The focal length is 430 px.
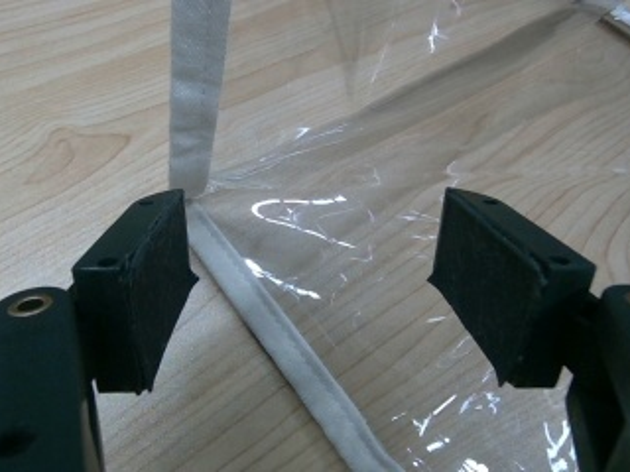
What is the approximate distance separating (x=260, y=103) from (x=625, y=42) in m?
0.197

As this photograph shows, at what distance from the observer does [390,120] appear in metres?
0.182

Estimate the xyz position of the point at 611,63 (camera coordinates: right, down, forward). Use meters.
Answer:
(0.147, -0.086, 0.220)

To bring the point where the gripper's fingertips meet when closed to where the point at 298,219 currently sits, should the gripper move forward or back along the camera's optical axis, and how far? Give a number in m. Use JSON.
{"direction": "forward", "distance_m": 0.045}

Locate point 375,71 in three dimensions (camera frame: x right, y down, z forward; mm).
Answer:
(27, -75, 196)

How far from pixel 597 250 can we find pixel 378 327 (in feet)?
0.305

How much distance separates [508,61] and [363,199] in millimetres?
115

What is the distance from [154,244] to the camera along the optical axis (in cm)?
8.1

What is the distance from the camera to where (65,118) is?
0.159 metres

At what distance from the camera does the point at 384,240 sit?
15.4 centimetres

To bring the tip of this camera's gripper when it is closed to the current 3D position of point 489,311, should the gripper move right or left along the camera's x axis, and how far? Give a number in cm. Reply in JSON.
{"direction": "right", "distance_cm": 3.8}

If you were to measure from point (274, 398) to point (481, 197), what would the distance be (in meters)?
0.078

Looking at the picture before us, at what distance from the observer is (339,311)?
138mm

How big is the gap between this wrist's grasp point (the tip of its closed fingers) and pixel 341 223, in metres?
0.048

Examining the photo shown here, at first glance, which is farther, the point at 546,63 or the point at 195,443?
the point at 546,63

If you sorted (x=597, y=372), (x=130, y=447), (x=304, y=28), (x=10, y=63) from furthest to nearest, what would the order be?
(x=304, y=28), (x=10, y=63), (x=130, y=447), (x=597, y=372)

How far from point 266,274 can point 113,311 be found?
0.072 m

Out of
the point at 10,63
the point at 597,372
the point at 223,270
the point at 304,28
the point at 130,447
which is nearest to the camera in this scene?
the point at 597,372

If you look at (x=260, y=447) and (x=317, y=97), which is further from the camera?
(x=317, y=97)

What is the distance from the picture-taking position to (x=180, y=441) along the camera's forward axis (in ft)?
0.374

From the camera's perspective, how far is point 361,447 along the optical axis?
0.120 metres

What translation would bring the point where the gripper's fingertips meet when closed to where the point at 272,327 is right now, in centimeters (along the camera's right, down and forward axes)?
(-1.1, 3.3, 2.4)

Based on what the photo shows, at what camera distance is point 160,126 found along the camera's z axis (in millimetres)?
164

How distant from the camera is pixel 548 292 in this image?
0.076 meters

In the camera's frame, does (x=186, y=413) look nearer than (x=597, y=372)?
No

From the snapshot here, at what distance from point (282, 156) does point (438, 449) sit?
4.39 inches

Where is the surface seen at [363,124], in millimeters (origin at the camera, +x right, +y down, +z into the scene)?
(20, -46, 179)
